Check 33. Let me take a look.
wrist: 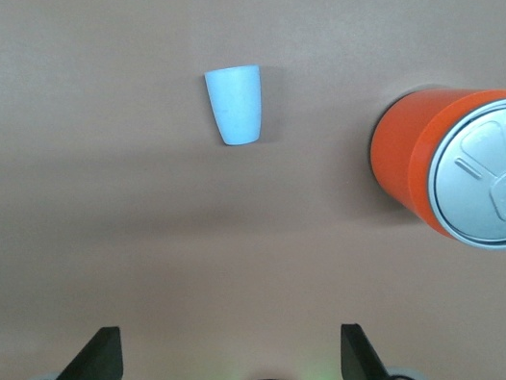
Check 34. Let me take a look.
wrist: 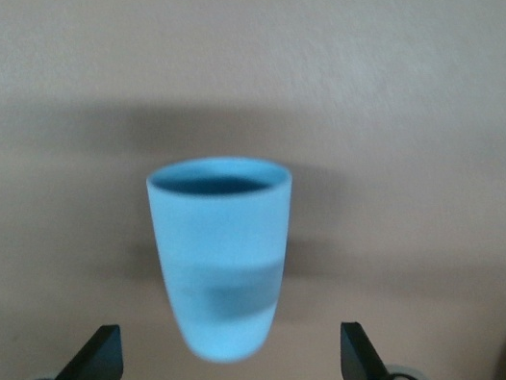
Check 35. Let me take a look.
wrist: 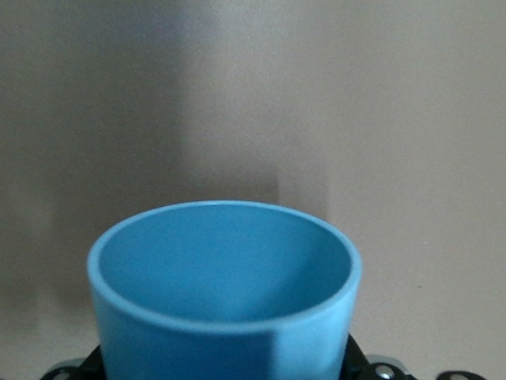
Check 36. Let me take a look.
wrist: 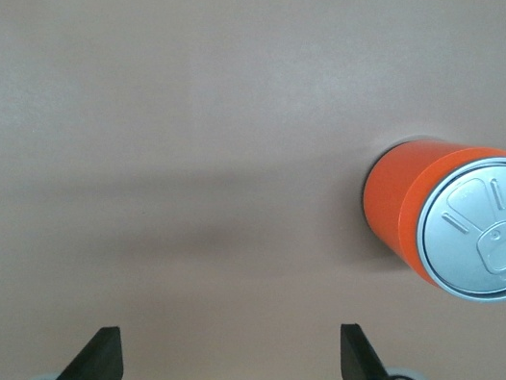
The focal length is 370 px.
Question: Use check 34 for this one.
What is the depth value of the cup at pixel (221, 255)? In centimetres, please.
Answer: 18.7 cm

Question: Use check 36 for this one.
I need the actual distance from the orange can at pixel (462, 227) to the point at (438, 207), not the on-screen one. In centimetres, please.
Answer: 3.4 cm

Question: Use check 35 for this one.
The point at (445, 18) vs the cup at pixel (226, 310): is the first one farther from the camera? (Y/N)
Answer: Y

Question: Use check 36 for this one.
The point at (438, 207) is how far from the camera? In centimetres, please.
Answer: 40.1 cm

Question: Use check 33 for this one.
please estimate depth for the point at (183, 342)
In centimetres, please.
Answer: 69.9 cm

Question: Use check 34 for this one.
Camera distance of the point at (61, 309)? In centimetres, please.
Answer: 27.2 cm

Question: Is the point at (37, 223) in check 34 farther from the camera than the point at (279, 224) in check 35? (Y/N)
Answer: Y

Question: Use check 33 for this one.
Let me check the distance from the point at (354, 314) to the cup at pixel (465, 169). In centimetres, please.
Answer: 37.6 cm

